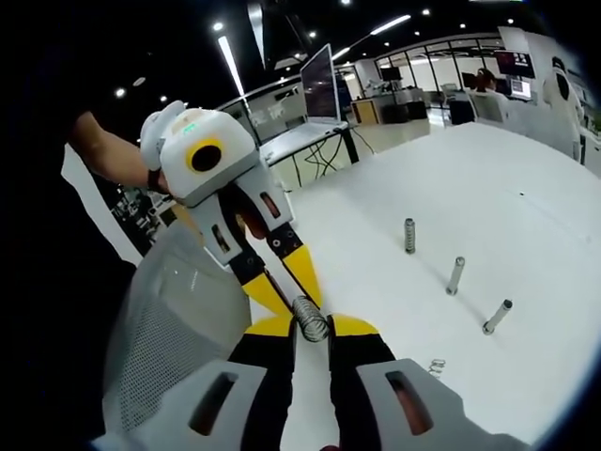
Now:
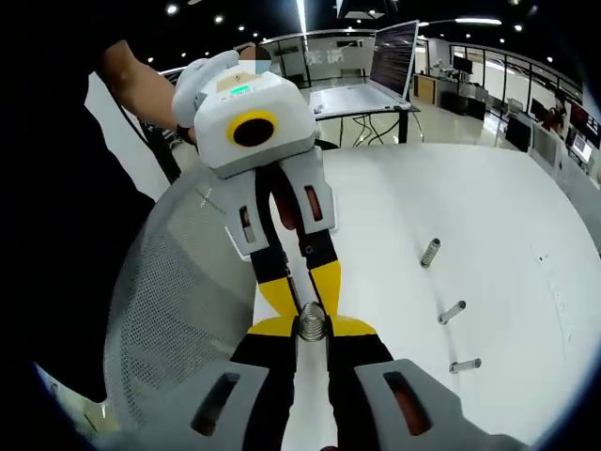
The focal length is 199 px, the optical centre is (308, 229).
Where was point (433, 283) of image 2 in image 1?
[425, 263]
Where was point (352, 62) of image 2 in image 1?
[293, 111]
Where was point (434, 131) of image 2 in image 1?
[385, 145]
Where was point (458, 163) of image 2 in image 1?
[410, 156]
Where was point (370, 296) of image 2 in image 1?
[366, 299]
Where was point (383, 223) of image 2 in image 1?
[356, 232]
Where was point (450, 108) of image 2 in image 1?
[393, 120]
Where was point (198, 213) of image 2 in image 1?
[180, 275]
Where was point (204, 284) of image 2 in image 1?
[201, 342]
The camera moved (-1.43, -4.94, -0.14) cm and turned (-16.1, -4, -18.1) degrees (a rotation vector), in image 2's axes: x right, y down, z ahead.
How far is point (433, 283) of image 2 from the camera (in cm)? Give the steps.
In image 1: (425, 263)
Lens distortion: too large to triangulate
Depth ~ 24.9 cm
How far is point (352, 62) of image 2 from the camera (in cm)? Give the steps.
In image 1: (293, 111)
Lens distortion: too large to triangulate
Depth ~ 379.3 cm
